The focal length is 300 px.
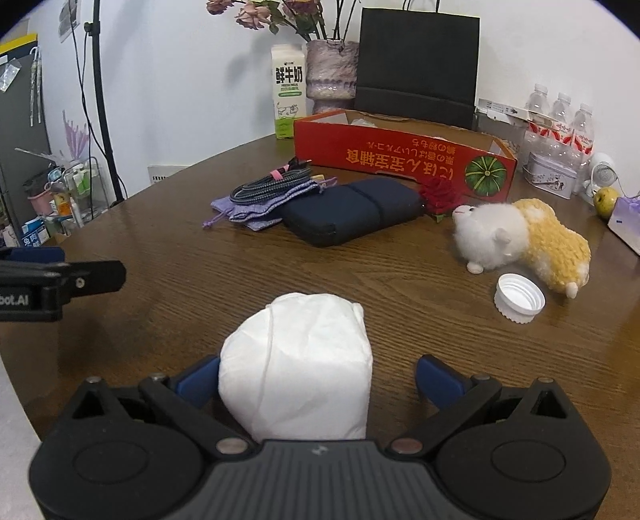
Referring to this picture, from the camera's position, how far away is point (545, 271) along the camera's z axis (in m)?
0.20

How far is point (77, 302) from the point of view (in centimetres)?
19.4

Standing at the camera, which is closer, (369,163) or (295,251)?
(295,251)

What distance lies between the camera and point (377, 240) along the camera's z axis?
0.848 feet

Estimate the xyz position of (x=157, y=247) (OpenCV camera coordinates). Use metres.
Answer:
(-0.158, -0.040, 0.255)

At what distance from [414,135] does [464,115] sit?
247 mm

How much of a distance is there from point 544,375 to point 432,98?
0.56 metres

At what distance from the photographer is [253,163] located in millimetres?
462

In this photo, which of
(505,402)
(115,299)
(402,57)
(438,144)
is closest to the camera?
(505,402)

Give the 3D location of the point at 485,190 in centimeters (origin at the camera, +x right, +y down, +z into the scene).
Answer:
(22.3, -13.4, 34.5)

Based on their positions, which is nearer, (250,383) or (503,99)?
(250,383)

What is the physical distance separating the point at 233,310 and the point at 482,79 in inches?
28.11

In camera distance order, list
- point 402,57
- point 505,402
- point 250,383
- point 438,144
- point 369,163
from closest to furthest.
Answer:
point 505,402
point 250,383
point 438,144
point 369,163
point 402,57

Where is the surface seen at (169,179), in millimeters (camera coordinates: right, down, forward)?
(-253, -181, 423)

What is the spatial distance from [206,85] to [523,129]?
925mm

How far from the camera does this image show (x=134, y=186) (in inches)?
47.96

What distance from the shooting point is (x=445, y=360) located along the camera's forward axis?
160 mm

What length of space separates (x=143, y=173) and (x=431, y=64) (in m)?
1.27

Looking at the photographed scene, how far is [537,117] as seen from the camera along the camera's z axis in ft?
1.22

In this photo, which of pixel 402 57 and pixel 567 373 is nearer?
pixel 567 373

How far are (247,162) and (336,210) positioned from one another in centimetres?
30.1

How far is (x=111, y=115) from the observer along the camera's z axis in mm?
992

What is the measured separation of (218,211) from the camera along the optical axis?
0.31 meters
